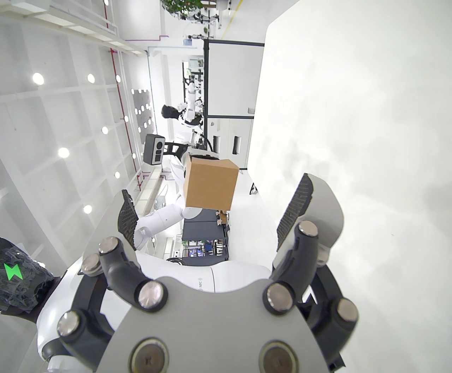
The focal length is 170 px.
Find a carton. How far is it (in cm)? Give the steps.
Pixel: (210, 183)
Edges: (184, 180), (235, 186)
Apparent size = sqrt((235 - 184)**2 + (186 - 180)**2) = 51 px
Actual size ~ 8.7 cm
Depth = focal length * actual size / apparent size = 170 * 8.7 / 51 = 29.0 cm
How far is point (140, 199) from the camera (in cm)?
635.8
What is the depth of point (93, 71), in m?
4.801
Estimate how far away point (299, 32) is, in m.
0.389
